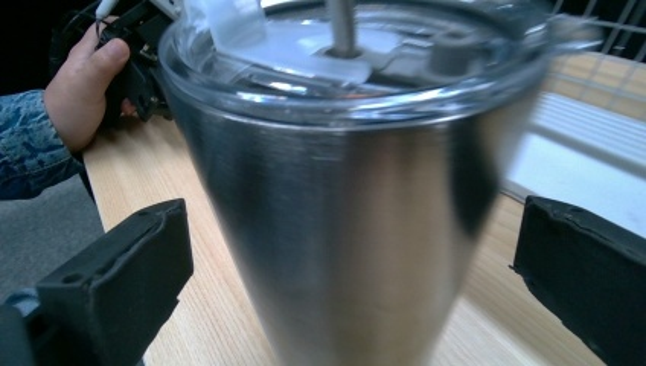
Prompt: distance camera pixel (160, 26)
Use millimetres. No need to be exact. Digits only.
Response: 289

Prompt: Of the two, pixel (497, 221) and pixel (73, 38), which one is farther back?
Response: pixel (73, 38)

Prompt: For this image, determine the depth of pixel (137, 105). Use millimetres. No need to be exact. Digits only.
Response: 304

Prompt: Quick one: depth of pixel (86, 25)? Use millimetres. No need to be exact. Digits only.
Response: 304

Prompt: Please report the distance between the lens and pixel (115, 83). Use millimetres. No need to be exact. Digits only.
Response: 309

Prompt: What's the range from the camera to pixel (253, 333)? Use millimetres. No need to be exact. Digits only.
Response: 193

